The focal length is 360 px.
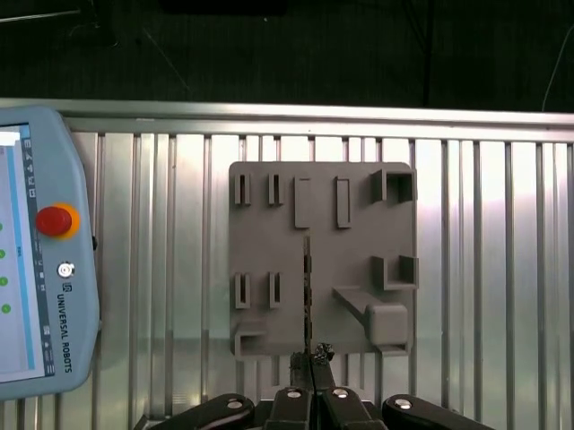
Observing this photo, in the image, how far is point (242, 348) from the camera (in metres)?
0.370

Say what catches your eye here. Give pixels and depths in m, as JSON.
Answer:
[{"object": "teach pendant", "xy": [45, 261], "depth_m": 0.355}, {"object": "red stop button", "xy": [54, 220], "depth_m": 0.337}]

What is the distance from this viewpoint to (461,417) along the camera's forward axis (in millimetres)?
98

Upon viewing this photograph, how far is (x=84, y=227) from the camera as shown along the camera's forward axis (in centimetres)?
35.9

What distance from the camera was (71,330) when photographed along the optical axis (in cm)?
35.4

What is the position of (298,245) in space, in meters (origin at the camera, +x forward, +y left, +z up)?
(0.399, -0.013, -0.029)

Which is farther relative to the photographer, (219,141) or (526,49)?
(526,49)

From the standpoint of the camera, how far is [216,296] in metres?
0.397

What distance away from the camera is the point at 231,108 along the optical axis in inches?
15.90

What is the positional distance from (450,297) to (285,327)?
0.643 ft

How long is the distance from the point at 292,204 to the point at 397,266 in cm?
13.9

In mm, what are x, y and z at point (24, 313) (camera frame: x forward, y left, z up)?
(356, 266, -96)

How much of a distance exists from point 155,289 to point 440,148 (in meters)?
0.368

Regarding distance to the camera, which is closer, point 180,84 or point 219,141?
point 219,141

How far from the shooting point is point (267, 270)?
397 mm

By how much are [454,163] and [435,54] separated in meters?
1.043

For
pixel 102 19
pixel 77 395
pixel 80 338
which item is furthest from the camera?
pixel 102 19

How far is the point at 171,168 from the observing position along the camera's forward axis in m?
0.400
